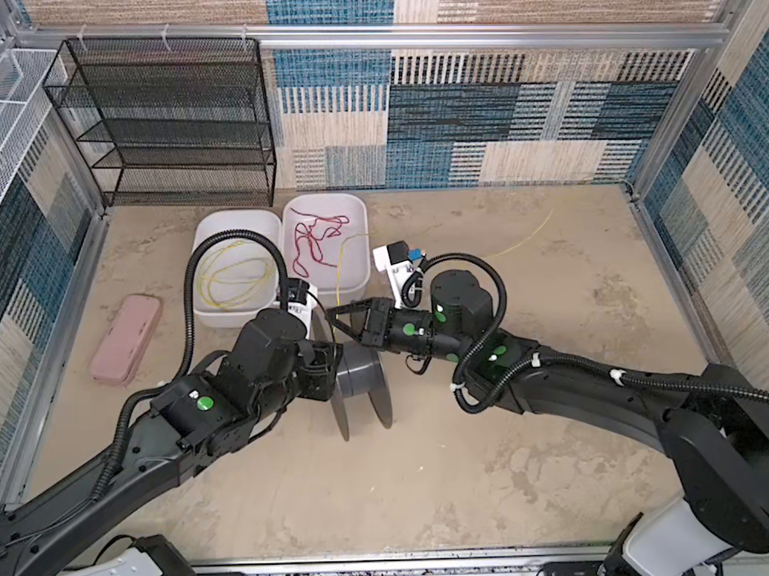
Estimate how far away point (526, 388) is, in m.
0.61
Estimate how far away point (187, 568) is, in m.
0.66
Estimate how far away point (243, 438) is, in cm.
56.7
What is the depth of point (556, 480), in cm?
85.1
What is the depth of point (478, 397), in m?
0.66
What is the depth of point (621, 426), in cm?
53.6
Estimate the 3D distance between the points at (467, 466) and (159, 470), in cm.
52.1
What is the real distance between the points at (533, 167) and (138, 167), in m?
0.85
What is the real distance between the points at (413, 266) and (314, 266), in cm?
37.3
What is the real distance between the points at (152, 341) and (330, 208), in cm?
42.0
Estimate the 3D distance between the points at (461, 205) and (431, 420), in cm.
49.8
